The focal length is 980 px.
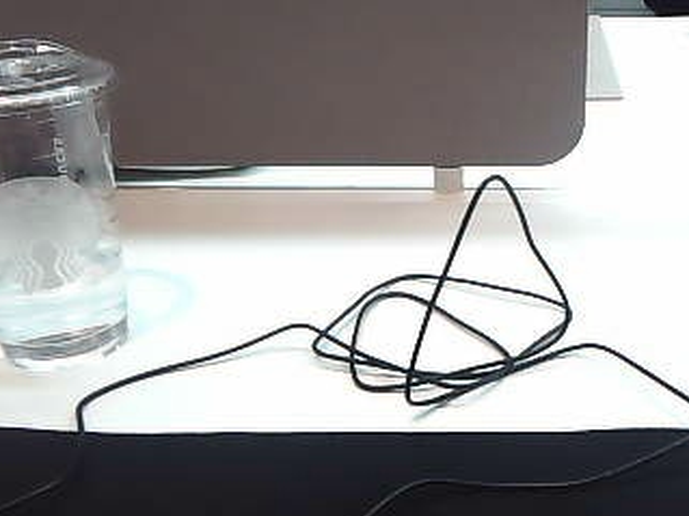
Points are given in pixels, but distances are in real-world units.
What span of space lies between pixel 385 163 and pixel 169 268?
186 mm

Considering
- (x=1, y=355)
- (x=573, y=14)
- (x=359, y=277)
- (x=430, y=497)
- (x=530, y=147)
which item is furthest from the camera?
(x=530, y=147)

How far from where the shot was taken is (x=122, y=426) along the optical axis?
1.546ft

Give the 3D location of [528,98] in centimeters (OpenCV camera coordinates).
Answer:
(13.0, -11.3, 68.7)

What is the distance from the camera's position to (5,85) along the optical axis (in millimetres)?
477

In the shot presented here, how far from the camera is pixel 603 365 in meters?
0.484

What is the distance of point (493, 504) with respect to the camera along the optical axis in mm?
383

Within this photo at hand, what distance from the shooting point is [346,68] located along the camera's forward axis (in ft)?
2.303

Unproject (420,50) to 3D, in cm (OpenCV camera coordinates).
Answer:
(5.3, -14.5, 68.5)

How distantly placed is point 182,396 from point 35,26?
362 mm

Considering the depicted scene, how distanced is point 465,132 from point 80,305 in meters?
0.313

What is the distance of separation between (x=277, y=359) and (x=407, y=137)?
0.851ft

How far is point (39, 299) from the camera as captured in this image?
0.508m

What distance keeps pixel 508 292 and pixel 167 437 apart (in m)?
0.220

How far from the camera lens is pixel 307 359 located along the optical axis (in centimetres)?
51.4

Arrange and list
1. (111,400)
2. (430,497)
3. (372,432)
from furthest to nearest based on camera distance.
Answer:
(111,400), (372,432), (430,497)

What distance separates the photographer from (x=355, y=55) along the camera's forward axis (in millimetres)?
696

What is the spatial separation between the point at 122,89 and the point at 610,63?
59.0 centimetres

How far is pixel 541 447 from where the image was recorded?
0.416m

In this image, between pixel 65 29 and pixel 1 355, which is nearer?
pixel 1 355

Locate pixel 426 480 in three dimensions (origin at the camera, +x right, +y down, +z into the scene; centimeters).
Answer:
(3.3, 9.1, 40.0)

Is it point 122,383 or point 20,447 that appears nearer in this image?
point 20,447

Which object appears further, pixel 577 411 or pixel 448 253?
pixel 448 253
